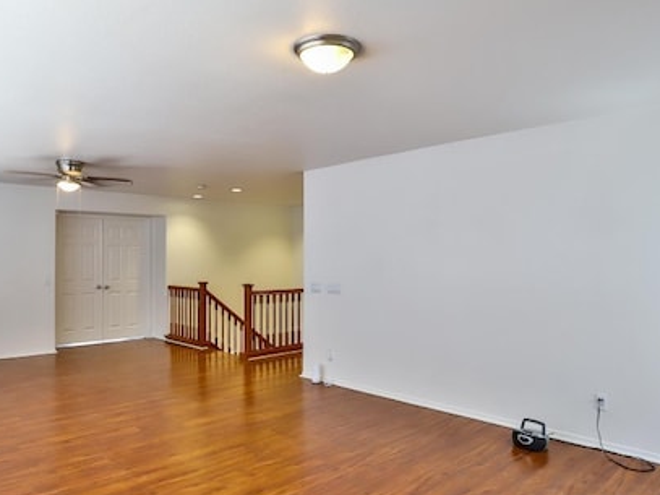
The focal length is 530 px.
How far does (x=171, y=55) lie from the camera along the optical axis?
263cm

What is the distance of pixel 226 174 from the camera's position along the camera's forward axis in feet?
20.7

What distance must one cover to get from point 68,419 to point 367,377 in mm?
2870

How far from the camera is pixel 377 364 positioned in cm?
546

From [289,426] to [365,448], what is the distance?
30.2 inches

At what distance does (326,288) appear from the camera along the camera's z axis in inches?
235

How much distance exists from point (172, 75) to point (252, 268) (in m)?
7.00

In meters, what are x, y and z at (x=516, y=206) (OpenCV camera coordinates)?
(1.50, -0.32, 4.47)

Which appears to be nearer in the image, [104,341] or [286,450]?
[286,450]

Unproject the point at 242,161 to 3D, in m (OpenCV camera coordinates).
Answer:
(-0.91, -0.88, 5.48)

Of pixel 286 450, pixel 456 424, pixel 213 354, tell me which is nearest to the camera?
pixel 286 450

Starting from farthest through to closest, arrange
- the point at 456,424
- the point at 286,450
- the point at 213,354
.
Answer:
the point at 213,354
the point at 456,424
the point at 286,450

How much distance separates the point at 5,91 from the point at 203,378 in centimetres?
382

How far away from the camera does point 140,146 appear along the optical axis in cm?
469

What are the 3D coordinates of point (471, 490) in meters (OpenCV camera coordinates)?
(0.84, 1.45, 3.22)

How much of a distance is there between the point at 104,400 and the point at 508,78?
4.40 metres

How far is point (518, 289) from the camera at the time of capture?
445cm

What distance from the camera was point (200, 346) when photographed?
26.1 feet

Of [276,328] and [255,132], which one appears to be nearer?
[255,132]

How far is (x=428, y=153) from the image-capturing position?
5.02 meters

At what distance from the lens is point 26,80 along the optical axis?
114 inches

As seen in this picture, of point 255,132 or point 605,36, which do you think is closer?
point 605,36

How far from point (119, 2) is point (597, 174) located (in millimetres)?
3428
